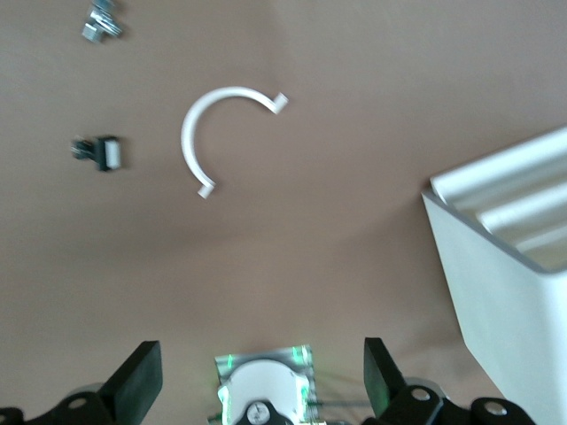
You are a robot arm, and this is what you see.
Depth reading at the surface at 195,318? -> around 64.4 cm
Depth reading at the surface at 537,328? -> around 36.7 cm
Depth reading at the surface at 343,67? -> around 50.3 cm
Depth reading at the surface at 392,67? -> around 50.7 cm
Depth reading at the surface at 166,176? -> around 54.5 cm
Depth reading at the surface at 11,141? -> around 51.1 cm
